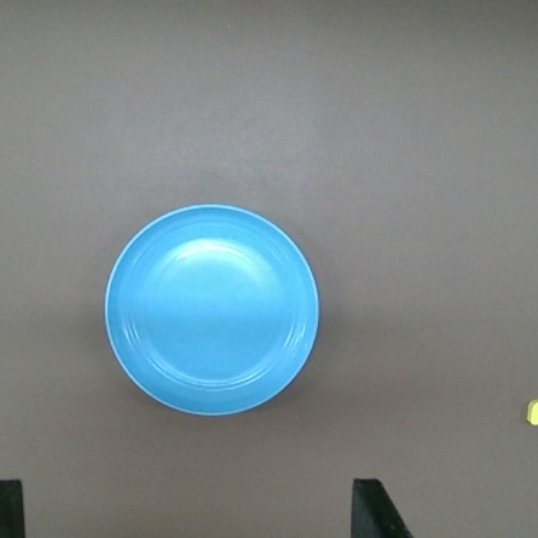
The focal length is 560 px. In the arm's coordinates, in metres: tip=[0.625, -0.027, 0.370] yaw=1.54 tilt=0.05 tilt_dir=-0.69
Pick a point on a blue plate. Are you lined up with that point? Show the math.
Blue plate: pixel (212, 309)
Where the gripper would land: (225, 297)
Gap right in the image ≈ -0.013 m
Gap up in the image ≈ -0.011 m
Image right, in the arm's axes = (cos(yaw), sin(yaw)) = (cos(1.54), sin(1.54)) = (0.031, 1.000)
Image up, in the arm's axes = (-sin(yaw), cos(yaw)) = (-1.000, 0.031)
Move = gap right × image right + gap up × image up = -0.013 × (0.031, 1.000) + (-0.011) × (-1.000, 0.031) = (0.011, -0.013) m
New position = tip + move = (0.625, -0.027) + (0.011, -0.013) = (0.636, -0.040) m
Length of the move = √(0.011² + (-0.013)²) = 0.017 m
Lined up (within 0.02 m)? 0.017 < 0.02, so yes
